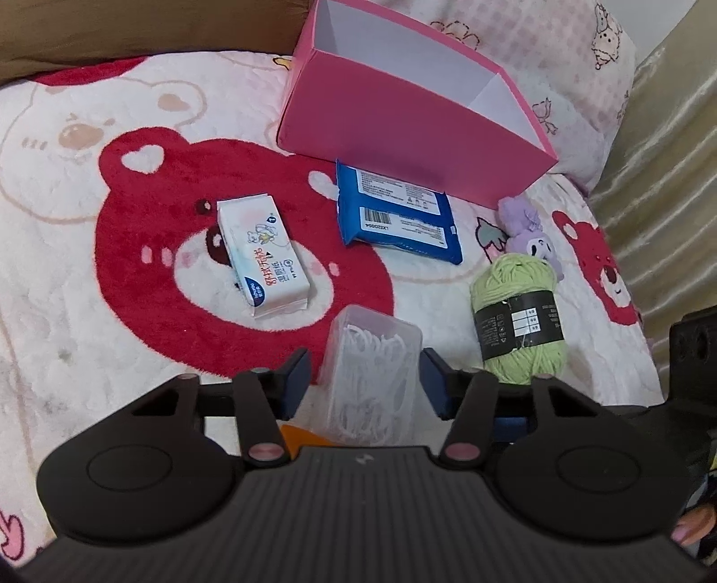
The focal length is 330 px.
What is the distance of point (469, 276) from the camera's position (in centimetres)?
31.6

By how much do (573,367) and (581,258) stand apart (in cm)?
21.3

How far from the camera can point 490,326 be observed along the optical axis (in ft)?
0.841

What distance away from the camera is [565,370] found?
30.1 cm

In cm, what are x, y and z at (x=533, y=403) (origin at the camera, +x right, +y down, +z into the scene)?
(5.0, 3.7, 8.4)

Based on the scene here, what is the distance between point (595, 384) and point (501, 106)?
0.387 metres

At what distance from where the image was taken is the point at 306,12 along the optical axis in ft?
1.053

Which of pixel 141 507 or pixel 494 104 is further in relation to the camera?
pixel 494 104

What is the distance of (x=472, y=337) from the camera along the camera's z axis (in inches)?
10.94

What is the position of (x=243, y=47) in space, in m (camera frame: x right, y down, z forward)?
(-0.147, -0.284, 0.324)

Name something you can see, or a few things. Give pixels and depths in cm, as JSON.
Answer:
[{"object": "pink-patterned pillow", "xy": [573, 58], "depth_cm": 40.0}, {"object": "fluffy white blanket", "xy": [80, 278], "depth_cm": 16.1}]

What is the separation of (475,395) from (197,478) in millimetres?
71

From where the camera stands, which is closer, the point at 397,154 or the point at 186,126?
the point at 186,126

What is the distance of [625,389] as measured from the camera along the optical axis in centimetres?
34.4

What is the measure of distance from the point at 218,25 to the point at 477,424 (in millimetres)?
435

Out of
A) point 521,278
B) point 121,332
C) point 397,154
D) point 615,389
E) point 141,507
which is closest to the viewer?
point 141,507

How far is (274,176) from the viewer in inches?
10.62

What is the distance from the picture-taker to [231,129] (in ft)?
0.893
